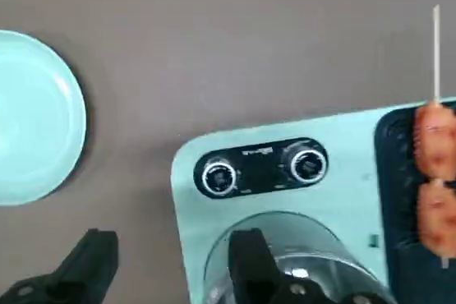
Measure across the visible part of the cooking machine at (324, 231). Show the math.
Actual size ≈ 23.9 cm
Edges: (182, 252), (416, 218)
Size in the image = √((416 - 182)² + (252 - 218)²) = 236 px
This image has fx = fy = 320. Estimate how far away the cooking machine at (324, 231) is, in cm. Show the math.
Distance = focal length × actual size / size in the image = 320 × 23.9 / 236 = 32.4 cm
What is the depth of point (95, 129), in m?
0.378
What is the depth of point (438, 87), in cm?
33.8
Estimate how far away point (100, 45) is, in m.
0.369
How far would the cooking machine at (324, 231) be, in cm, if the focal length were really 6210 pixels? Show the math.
Distance = focal length × actual size / size in the image = 6210 × 23.9 / 236 = 628.9 cm
